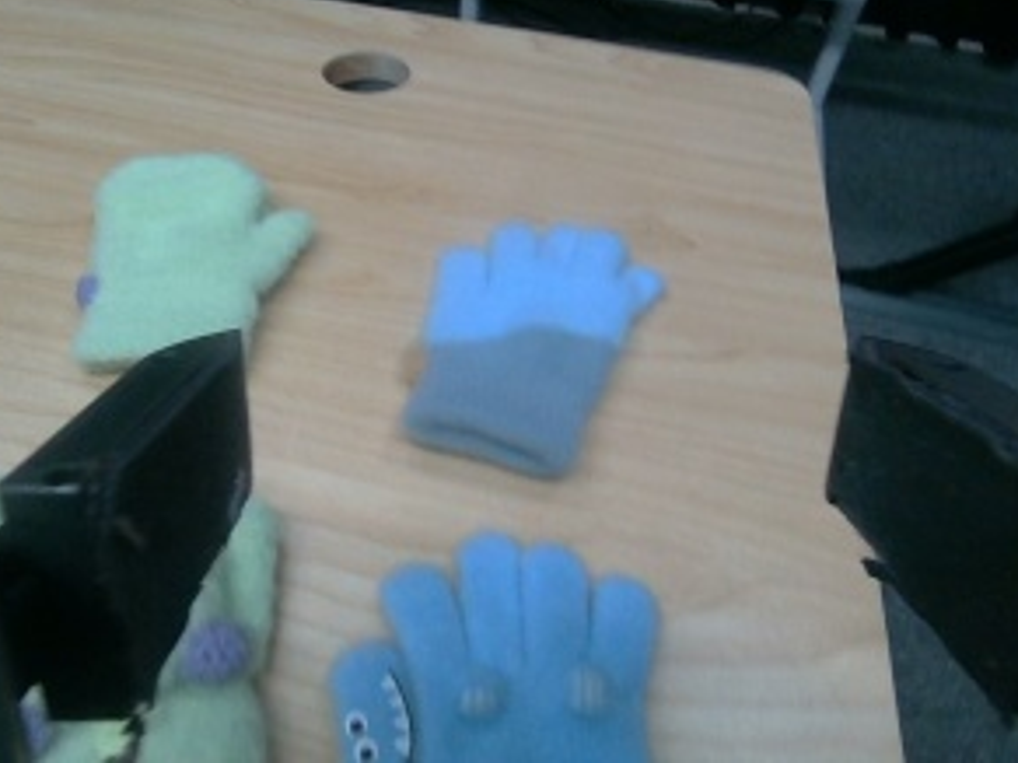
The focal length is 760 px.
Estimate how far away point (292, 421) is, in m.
0.260
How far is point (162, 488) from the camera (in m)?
0.072
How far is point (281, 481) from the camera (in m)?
0.243
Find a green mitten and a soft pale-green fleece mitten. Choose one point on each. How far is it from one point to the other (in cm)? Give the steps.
Green mitten: at (194, 250), depth ≈ 28.7 cm
Soft pale-green fleece mitten: at (204, 719), depth ≈ 18.0 cm
Offset across the image ≈ 13.1 cm
Depth offset = 28.7 − 18.0 = 10.7 cm
Straight-line distance = √(offset across the image² + depth offset²) = √(13.1² + 10.7²) = 16.9 cm
